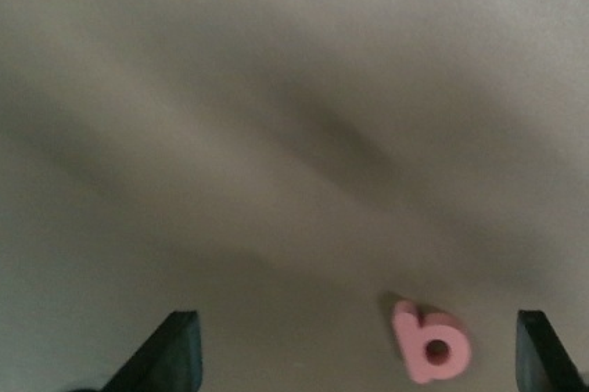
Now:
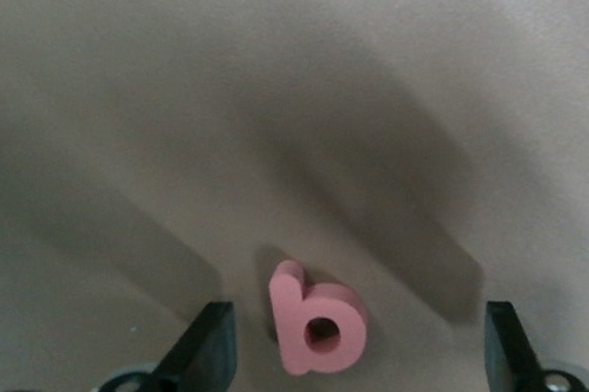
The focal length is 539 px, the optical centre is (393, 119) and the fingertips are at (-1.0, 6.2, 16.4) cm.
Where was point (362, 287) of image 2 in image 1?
[461, 313]
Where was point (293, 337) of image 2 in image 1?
[414, 356]
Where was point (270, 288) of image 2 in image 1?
[393, 324]
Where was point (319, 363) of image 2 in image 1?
[437, 372]
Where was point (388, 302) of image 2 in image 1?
[482, 321]
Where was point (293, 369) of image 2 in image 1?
[417, 379]
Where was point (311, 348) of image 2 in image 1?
[429, 362]
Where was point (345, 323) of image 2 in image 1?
[453, 341]
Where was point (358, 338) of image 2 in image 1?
[464, 351]
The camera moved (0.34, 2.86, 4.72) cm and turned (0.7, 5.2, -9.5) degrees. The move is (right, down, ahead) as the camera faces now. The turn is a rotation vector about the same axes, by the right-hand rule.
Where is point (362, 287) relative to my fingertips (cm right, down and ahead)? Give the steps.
In image 1: (461, 313)
Lens distortion: small
Without the rotation = (461, 313) rotated by (-0.7, -5.2, 9.5) degrees = (379, 324)
Disparity in y = 324 − 287 = 37 px
Pixels from centre = 324 − 119 = 205 px
Depth = (focal length × move down − pixels from centre × move ahead) ÷ disparity = (539 × 2.86 − 205 × 4.72) ÷ 37 = (1541.54 − 967.6) ÷ 37 = 573.94 ÷ 37 = 15.5 cm
Right of the camera = (x − centre x) × depth ÷ focal length = (362 − 393) × 15.5 ÷ 539 = -0.9 cm
Down from the camera = (y − centre y) × depth ÷ focal length = (287 − 119) × 15.5 ÷ 539 = 4.8 cm
Offset = (right, down, depth) − fingertips = (-0.9, 4.8, 15.5) − (-1.0, 6.2, 16.4) = (0.1, -1.4, -0.9) cm
Between the fingers? maybe
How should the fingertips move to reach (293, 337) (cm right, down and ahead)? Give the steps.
In image 1: (414, 356)
Lens distortion: small
Without the rotation = (414, 356) rotated by (-0.7, -5.2, 9.5) degrees = (325, 361)
Disparity in x = 325 − 293 = 32 px
Pixels from centre = 325 − 393 = -68 px
Depth = (focal length × move right − pixels from centre × move ahead) ÷ disparity = (539 × 0.34 − (-68) × 4.72) ÷ 32 = (183.26 − (-320.96)) ÷ 32 = 504.22 ÷ 32 = 15.8 cm
Right of the camera = (x − centre x) × depth ÷ focal length = (293 − 393) × 15.8 ÷ 539 = -2.9 cm
Down from the camera = (y − centre y) × depth ÷ focal length = (337 − 119) × 15.8 ÷ 539 = 6.4 cm
Offset = (right, down, depth) − fingertips = (-2.9, 6.4, 15.8) − (-1.0, 6.2, 16.4) = (-1.9, 0.2, -0.6) cm
Between the fingers? yes
